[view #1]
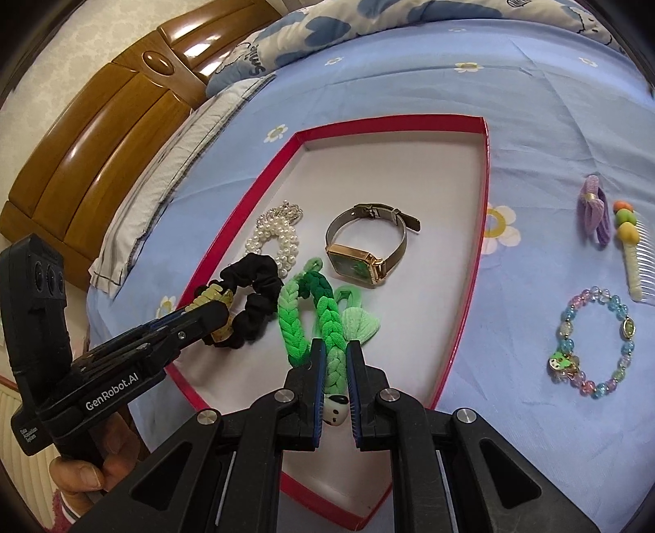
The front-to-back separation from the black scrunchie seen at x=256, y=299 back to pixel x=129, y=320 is 13.3 cm.
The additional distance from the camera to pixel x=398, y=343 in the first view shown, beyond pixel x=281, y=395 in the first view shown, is 5.6 cm.
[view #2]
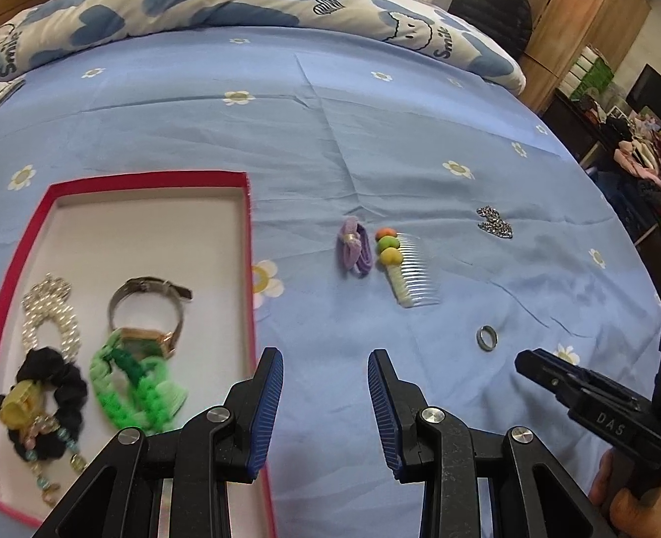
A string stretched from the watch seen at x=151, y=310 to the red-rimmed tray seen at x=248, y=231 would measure 9.4 cm.
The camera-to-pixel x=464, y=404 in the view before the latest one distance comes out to 10.4 cm.
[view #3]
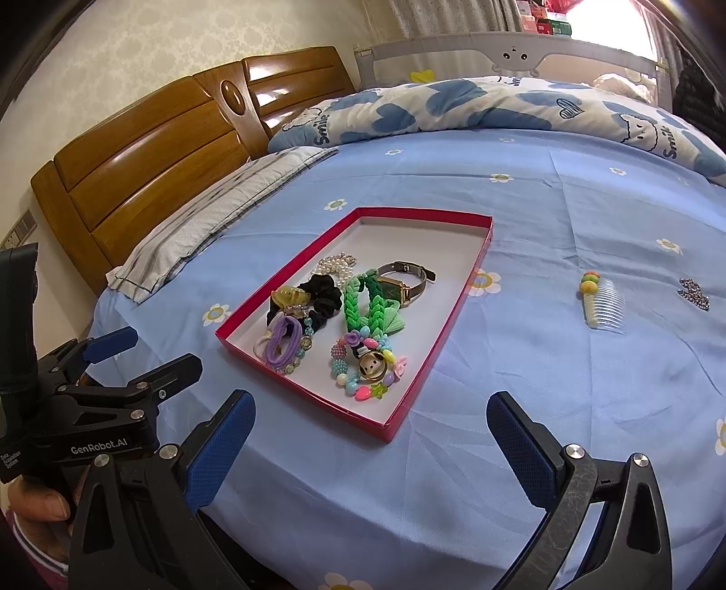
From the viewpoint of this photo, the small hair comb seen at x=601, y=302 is 20.3 cm away.
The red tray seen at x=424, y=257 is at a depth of 32.3 cm.
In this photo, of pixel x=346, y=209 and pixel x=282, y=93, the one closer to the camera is pixel x=346, y=209.
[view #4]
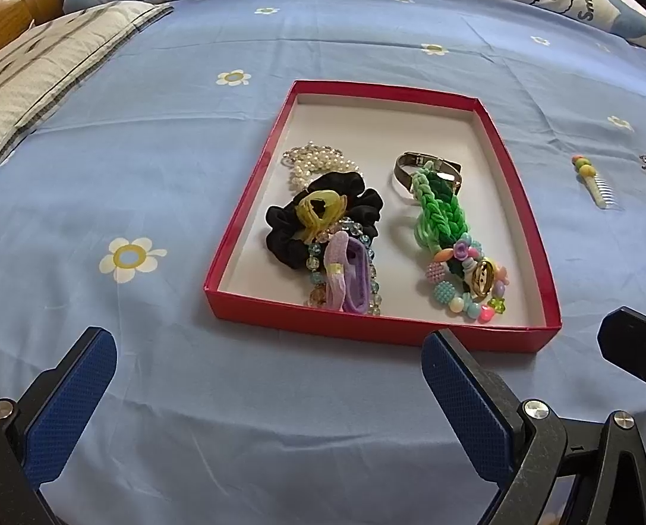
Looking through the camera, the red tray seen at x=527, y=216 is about 24.8 cm away.
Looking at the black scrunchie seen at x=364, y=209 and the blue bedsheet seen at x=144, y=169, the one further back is the blue bedsheet.
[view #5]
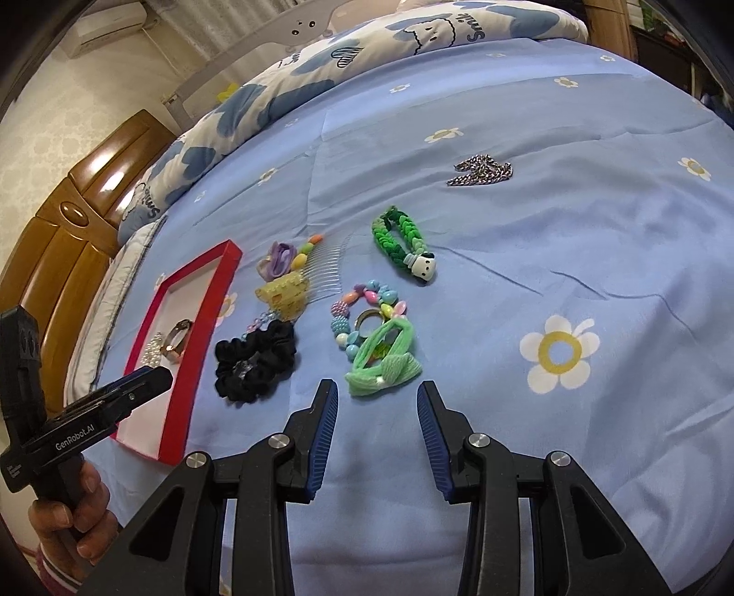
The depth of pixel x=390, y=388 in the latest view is 16.6 cm.
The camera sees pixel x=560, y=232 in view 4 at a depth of 27.0 cm.
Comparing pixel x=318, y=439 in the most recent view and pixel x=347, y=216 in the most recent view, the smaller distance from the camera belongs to pixel x=318, y=439 in the most recent view.
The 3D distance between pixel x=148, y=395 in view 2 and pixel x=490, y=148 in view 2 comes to 62.6 cm.
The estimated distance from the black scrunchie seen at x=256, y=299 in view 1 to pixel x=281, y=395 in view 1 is 10.1 cm.
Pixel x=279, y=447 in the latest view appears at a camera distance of 7.5 cm.
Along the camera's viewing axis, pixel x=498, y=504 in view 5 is 5.2 cm out.
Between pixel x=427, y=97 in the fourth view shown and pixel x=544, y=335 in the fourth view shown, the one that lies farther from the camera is pixel x=427, y=97 in the fourth view shown.
